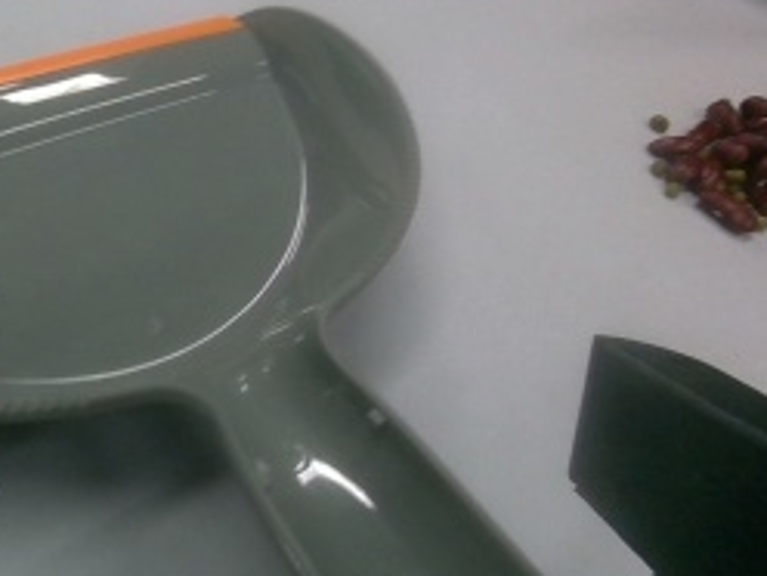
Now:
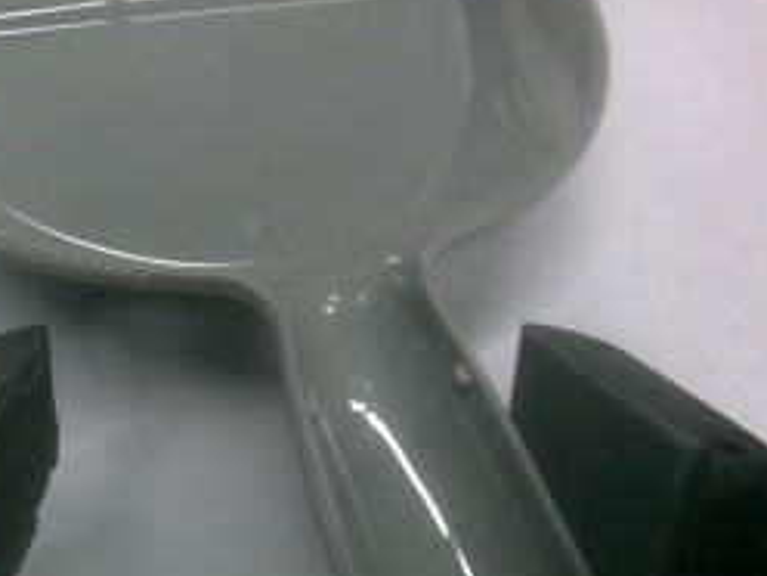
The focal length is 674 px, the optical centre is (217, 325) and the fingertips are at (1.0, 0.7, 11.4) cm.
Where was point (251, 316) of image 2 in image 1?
[176, 420]
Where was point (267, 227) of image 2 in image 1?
[167, 323]
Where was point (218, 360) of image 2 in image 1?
[145, 474]
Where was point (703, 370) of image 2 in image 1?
[551, 403]
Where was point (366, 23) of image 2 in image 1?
[205, 121]
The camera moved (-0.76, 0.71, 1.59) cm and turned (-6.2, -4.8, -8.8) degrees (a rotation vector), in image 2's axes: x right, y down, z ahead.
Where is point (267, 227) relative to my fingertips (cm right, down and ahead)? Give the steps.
In image 1: (167, 323)
Lens distortion: small
With the camera's turn undone = (167, 323) rotated by (6.2, 4.8, 8.8) degrees = (230, 247)
Disparity in x = 230 − 267 = -37 px
Pixels from centre = 230 − 217 = 13 px
Depth = (focal length × move right − pixels from centre × move ahead) / disparity = (674 × (-0.76) − 13 × 1.59) / (-37) = (-512.24 − 20.67) / (-37) = -532.91 / (-37) = 14.4 cm
Right of the camera = (x − centre x) × depth / focal length = (267 − 217) × 14.4 / 674 = 1.1 cm
Down from the camera = (y − centre y) × depth / focal length = (227 − 325) × 14.4 / 674 = -2.1 cm
Offset = (right, down, depth) − fingertips = (1.1, -2.1, 14.4) − (1.0, 0.7, 11.4) = (0.1, -2.8, 3.0) cm
Would closing now pinch that exact spot? no
